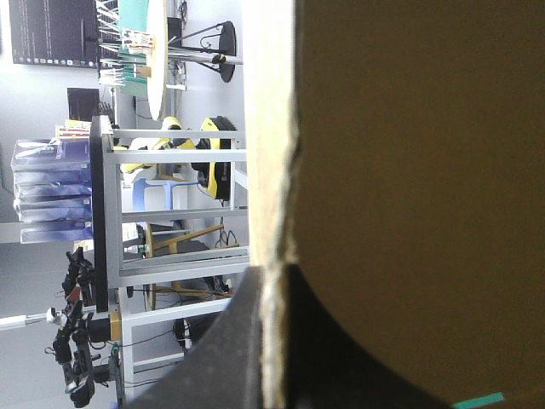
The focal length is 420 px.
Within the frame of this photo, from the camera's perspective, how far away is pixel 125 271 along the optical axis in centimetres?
232.0

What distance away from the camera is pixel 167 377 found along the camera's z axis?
0.067 meters

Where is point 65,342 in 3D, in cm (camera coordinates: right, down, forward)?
(-98.9, 77.6, 207.2)

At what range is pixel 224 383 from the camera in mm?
64

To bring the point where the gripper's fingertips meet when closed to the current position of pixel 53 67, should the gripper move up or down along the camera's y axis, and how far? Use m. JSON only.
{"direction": "up", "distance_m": 1.606}

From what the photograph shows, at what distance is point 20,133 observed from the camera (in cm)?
571.9

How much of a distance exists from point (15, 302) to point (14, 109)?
8.787 ft

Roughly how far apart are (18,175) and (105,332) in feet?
3.291

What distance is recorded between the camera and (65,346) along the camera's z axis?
2074 mm

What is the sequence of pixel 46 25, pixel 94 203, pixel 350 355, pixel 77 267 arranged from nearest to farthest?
pixel 350 355, pixel 94 203, pixel 77 267, pixel 46 25

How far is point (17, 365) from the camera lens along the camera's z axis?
3805mm

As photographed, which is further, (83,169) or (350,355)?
(83,169)

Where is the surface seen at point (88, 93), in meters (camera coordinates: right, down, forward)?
(-2.527, -1.263, 5.925)

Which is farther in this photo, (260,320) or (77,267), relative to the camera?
(77,267)

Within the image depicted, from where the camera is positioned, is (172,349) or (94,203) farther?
(172,349)

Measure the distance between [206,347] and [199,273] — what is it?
2531mm

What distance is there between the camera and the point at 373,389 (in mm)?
61

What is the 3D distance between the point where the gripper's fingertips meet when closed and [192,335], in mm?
2925

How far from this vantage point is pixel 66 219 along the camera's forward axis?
8.070 ft

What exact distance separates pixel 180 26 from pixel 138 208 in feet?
8.432

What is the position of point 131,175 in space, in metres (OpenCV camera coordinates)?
(-1.604, -0.100, 4.923)

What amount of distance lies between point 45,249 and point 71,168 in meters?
3.268

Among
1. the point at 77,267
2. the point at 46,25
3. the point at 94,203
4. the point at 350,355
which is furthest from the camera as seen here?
the point at 46,25

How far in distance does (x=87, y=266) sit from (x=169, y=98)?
169.75 inches

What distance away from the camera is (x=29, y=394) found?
11.801 ft

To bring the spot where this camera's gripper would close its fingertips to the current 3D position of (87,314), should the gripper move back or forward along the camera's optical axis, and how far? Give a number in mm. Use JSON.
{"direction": "forward", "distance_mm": 2078}

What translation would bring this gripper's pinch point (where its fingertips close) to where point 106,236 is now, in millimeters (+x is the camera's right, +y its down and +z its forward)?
(-777, 220, 1892)
